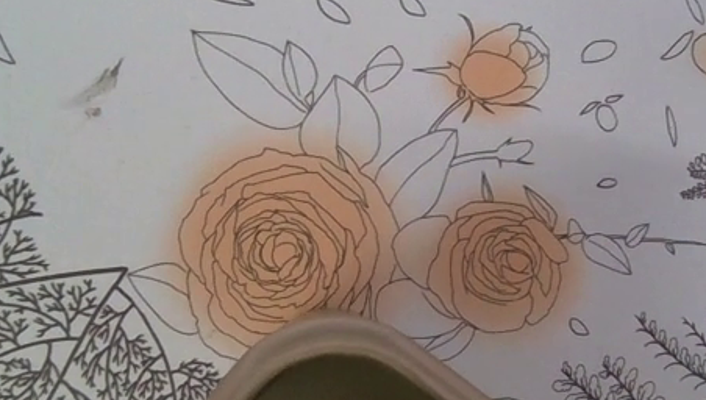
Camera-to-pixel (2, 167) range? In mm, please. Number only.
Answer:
127
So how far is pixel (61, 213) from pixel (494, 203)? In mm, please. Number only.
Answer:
80
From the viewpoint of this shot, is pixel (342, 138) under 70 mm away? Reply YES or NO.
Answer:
NO
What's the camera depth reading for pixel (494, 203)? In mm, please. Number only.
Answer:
131
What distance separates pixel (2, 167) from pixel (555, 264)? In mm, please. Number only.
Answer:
104
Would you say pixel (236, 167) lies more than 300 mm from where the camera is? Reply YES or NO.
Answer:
NO
